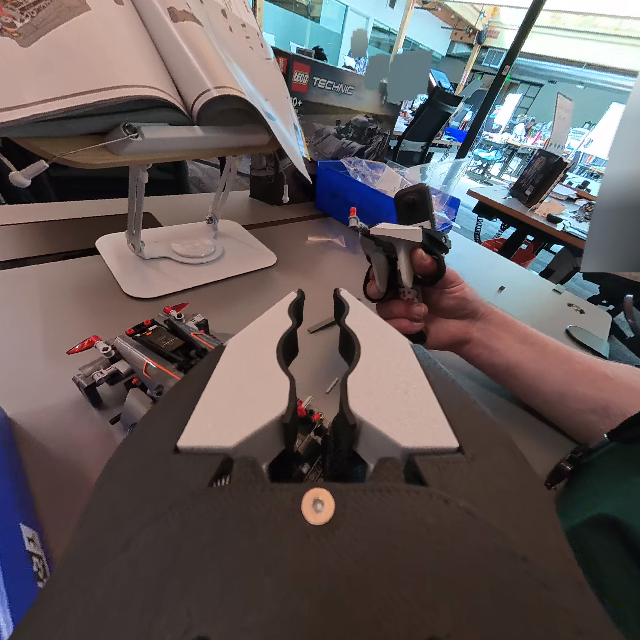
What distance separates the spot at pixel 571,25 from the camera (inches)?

160.8 in

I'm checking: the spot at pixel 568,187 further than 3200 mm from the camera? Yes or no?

no

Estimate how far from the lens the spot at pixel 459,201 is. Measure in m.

0.626 m

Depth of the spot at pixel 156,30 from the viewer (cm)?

24.9 cm

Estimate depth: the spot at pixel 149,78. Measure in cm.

22.3 cm

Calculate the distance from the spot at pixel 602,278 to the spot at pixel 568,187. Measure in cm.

102.0 cm

